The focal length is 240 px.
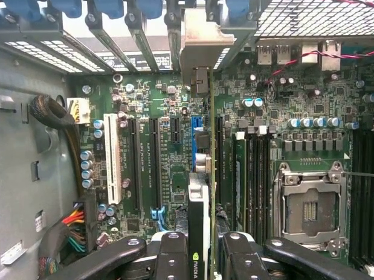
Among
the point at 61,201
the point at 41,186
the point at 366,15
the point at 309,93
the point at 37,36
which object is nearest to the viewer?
the point at 37,36

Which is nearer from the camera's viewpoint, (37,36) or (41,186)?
(37,36)

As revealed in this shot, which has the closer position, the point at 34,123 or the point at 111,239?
the point at 34,123

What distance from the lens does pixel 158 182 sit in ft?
0.769

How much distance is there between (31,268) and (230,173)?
18.0 cm

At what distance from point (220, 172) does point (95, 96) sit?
143 millimetres

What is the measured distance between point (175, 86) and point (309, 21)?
12.2 centimetres

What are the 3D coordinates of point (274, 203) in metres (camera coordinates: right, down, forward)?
(0.090, 0.065, 0.240)

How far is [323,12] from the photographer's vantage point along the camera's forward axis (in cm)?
15.2

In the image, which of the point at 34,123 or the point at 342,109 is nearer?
the point at 34,123

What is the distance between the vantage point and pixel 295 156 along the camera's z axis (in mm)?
239

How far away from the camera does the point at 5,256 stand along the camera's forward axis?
14.3 centimetres

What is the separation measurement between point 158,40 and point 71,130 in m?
0.118

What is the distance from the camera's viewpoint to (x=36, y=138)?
0.178m

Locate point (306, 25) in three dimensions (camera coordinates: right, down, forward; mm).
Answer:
(87, -83, 172)

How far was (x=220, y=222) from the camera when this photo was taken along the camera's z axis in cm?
13.7

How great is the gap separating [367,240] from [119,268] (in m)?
0.272

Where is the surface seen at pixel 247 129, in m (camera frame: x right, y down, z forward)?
(0.056, -0.010, 0.221)

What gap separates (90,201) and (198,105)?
0.138m

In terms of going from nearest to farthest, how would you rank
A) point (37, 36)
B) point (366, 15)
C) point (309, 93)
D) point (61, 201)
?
point (37, 36), point (366, 15), point (61, 201), point (309, 93)

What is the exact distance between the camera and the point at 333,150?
24.0cm

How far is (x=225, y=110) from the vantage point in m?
0.235

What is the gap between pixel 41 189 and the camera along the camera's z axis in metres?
0.183
